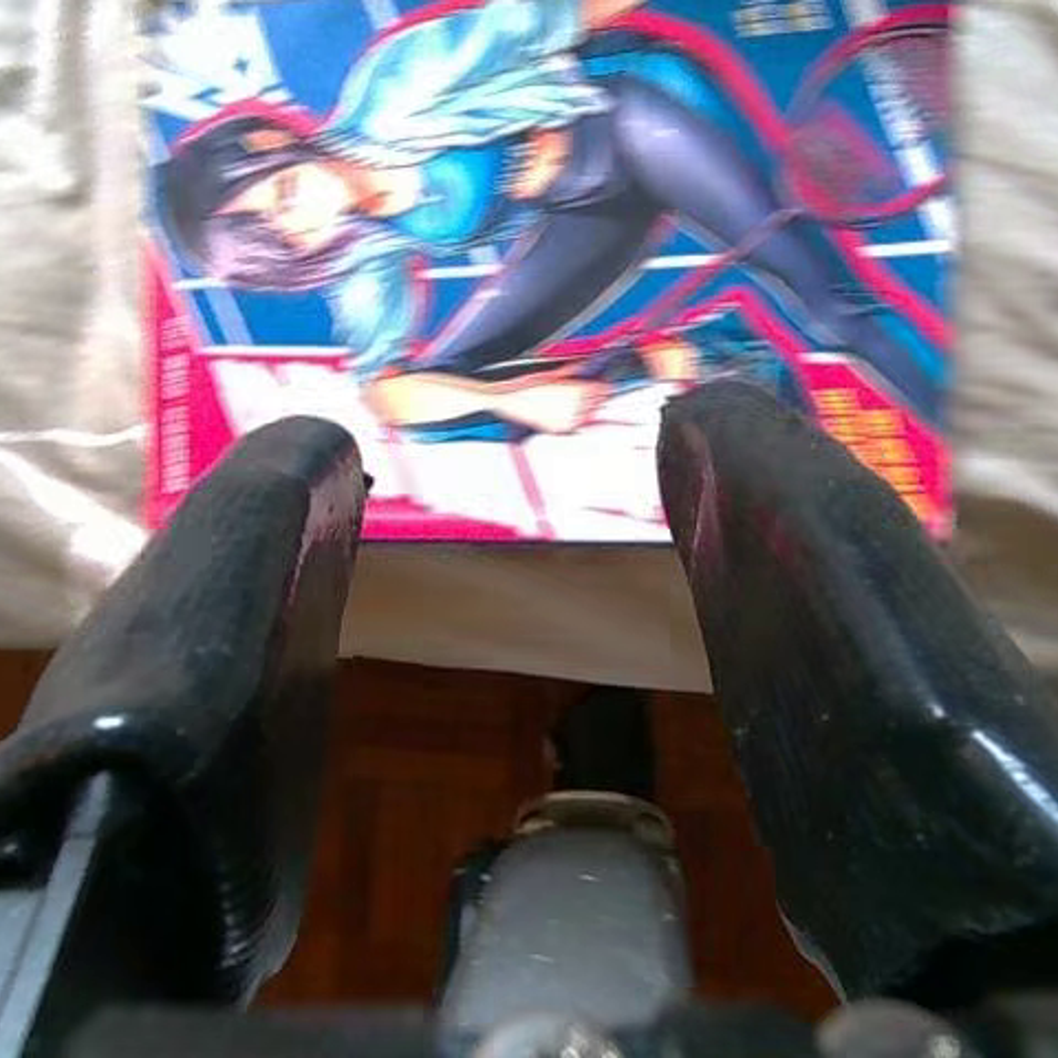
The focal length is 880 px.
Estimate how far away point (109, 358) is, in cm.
26.6
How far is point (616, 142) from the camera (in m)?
0.23
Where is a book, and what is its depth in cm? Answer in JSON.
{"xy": [461, 230], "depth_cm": 23.3}
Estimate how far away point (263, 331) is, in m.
0.24
